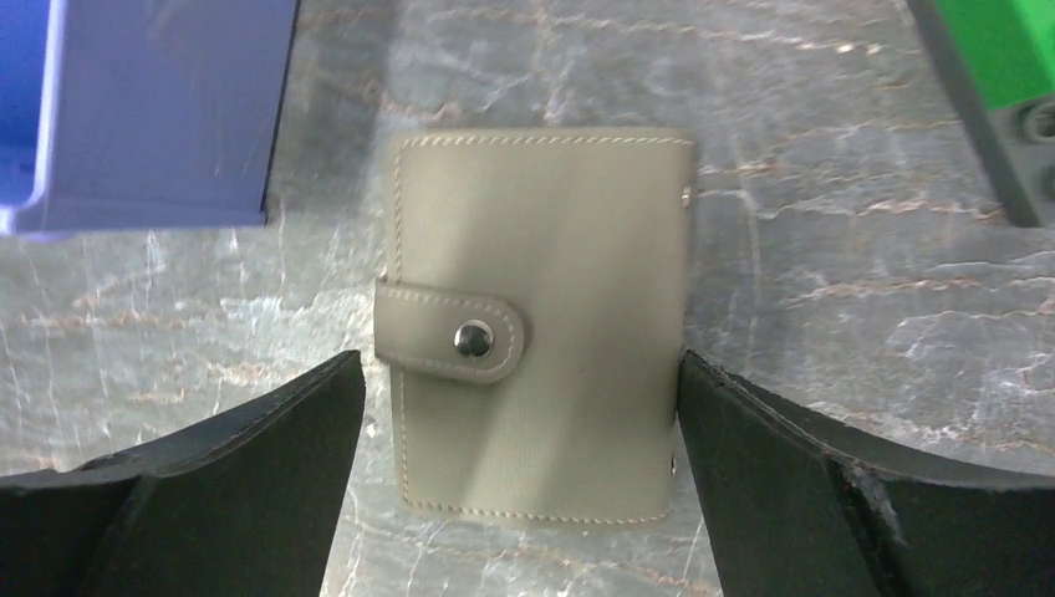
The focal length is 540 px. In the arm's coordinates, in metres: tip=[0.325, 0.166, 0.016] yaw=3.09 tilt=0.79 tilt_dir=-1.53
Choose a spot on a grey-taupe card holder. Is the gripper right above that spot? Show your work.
Grey-taupe card holder: pixel (529, 299)
Where the gripper would land: (519, 360)
Error right in the image: about 0.004 m
Error up in the image: about 0.018 m
Image right, in the arm's axes = (cos(yaw), sin(yaw)) = (cos(3.09), sin(3.09)) = (-0.999, 0.052)
Image up, in the arm's axes = (-sin(yaw), cos(yaw)) = (-0.052, -0.999)
Move = error right * image right + error up * image up = 0.004 * (-0.999, 0.052) + 0.018 * (-0.052, -0.999) = (-0.005, -0.018) m
Target = tip + move = (0.325, 0.166) + (-0.005, -0.018) = (0.320, 0.148) m
Distance to move = sqrt((-0.005)^2 + (-0.018)^2) = 0.019 m
Lined up (within 0.02 m)? 0.019 < 0.02, so yes
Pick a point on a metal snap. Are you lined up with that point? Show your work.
Metal snap: pixel (474, 336)
Where the gripper would land: (519, 360)
Error right in the image: about -0.009 m
Error up in the image: about 0.009 m
Image right, in the arm's axes = (cos(yaw), sin(yaw)) = (cos(3.09), sin(3.09)) = (-0.999, 0.052)
Image up, in the arm's axes = (-sin(yaw), cos(yaw)) = (-0.052, -0.999)
Move = error right * image right + error up * image up = -0.009 * (-0.999, 0.052) + 0.009 * (-0.052, -0.999) = (0.009, -0.009) m
Target = tip + move = (0.325, 0.166) + (0.009, -0.009) = (0.334, 0.157) m
Distance to move = sqrt(0.009^2 + (-0.009)^2) = 0.013 m
Lined up (within 0.02 m)? 0.013 < 0.02, so yes
